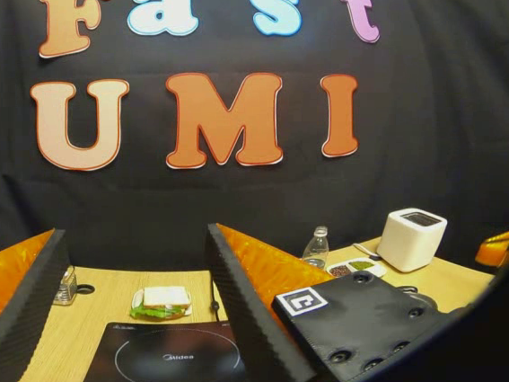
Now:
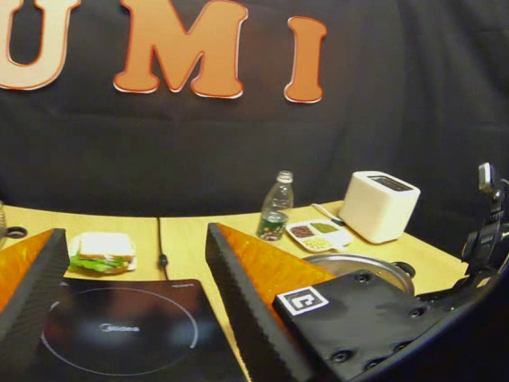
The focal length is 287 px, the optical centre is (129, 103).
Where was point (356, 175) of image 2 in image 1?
[391, 215]
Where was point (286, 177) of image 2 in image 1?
[322, 231]
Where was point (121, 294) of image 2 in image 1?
[177, 333]
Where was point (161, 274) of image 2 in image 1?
[213, 317]
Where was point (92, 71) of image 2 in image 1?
[146, 151]
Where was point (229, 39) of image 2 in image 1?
[267, 110]
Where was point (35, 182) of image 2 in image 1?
[99, 248]
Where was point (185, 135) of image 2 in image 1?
[233, 200]
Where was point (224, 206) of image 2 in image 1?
hidden
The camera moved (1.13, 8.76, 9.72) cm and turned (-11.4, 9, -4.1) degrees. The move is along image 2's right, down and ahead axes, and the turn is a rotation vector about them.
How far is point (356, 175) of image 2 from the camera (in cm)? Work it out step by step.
In image 1: (391, 215)
Lens distortion: too large to triangulate
Depth ≈ 62.0 cm
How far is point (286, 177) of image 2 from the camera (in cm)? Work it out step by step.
In image 1: (322, 231)
Lens distortion: too large to triangulate
Depth ≈ 53.3 cm
